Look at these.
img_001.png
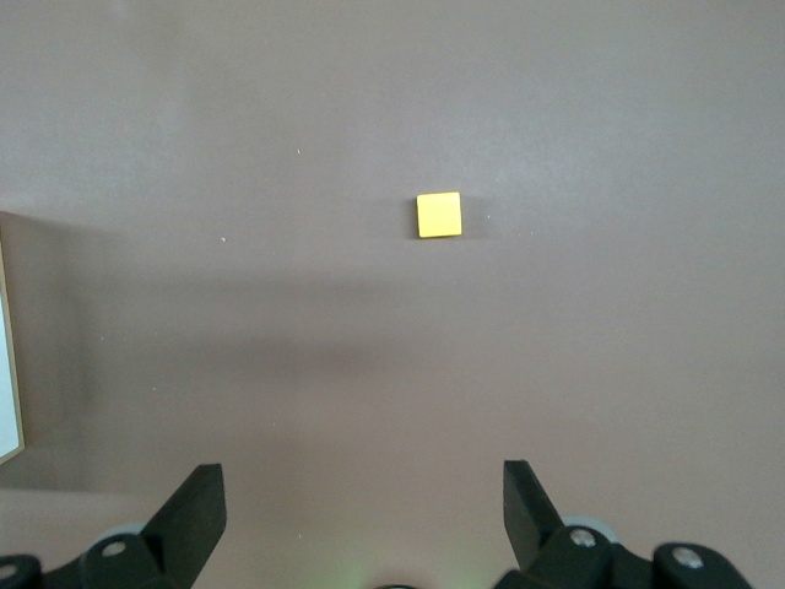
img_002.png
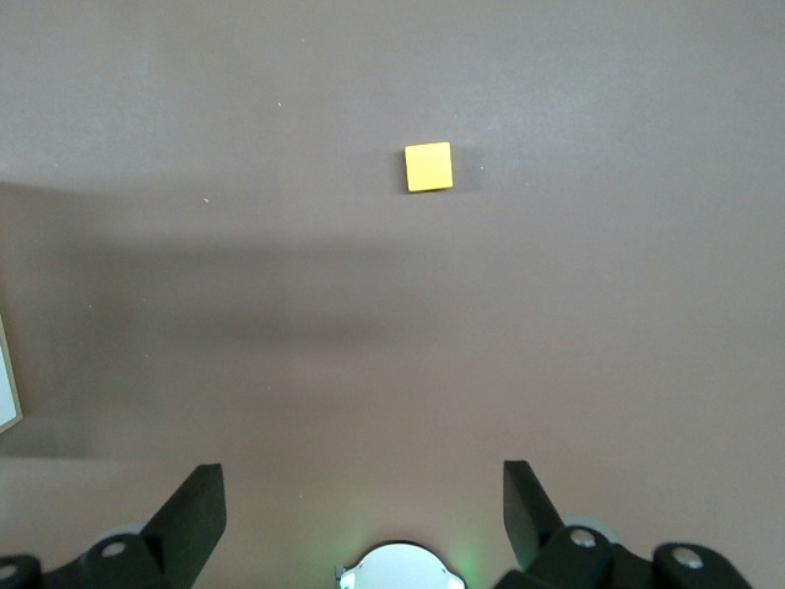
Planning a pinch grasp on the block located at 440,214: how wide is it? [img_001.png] Approx. 5.2 cm.
